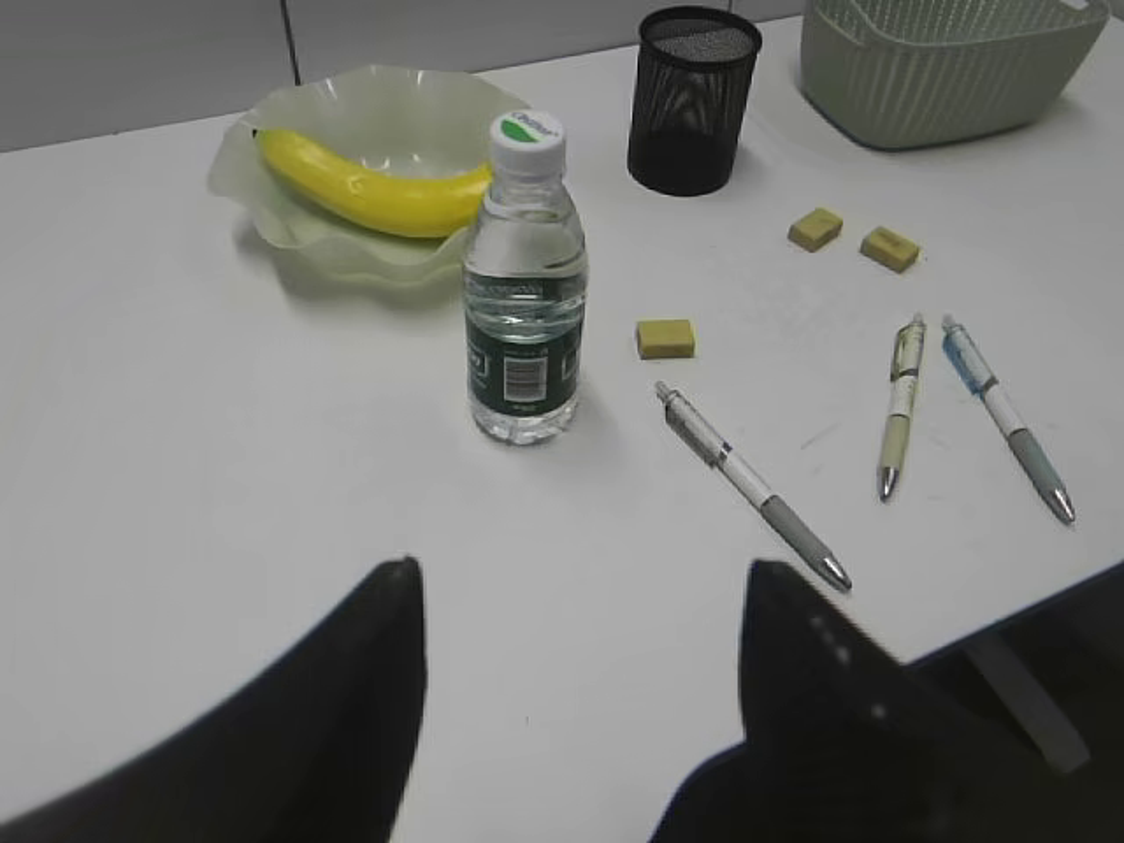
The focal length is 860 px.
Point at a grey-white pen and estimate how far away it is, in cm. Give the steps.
Position in the image: (685, 420)
Edge pixels: (655, 389), (848, 590)
Apparent span = √((848 − 655)² + (590 − 389)²) = 279 px
True span ≈ 14.6 cm
Depth = focal length × true span / apparent span = 860 × 14.6 / 279 = 45.0 cm
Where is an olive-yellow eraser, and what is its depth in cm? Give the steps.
Position in the image: (661, 338)
Edge pixels: (636, 339), (694, 339)
Apparent span = 694 − 636 = 58 px
True span ≈ 3.4 cm
Depth = focal length × true span / apparent span = 860 × 3.4 / 58 = 50.4 cm
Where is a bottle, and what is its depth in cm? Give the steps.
Position in the image: (524, 253)
Edge pixels: (464, 277), (585, 277)
Apparent span = 585 − 464 = 121 px
True span ≈ 5.4 cm
Depth = focal length × true span / apparent span = 860 × 5.4 / 121 = 38.4 cm
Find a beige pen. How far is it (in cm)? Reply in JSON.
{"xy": [910, 338], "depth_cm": 51.6}
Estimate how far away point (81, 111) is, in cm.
62.8
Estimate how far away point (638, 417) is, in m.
0.472
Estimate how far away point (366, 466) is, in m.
0.440
